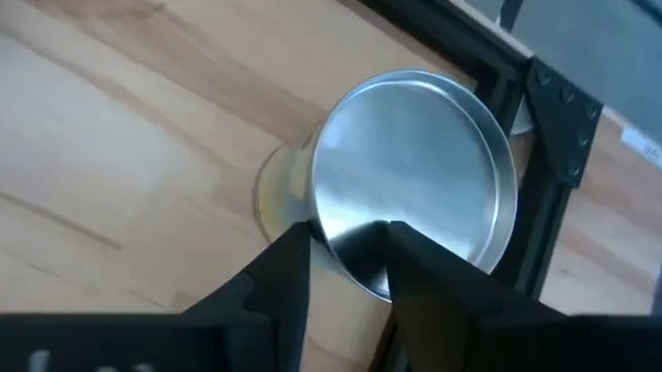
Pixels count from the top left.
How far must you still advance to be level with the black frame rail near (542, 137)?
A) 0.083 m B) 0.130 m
B

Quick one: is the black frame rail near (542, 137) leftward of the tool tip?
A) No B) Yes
A

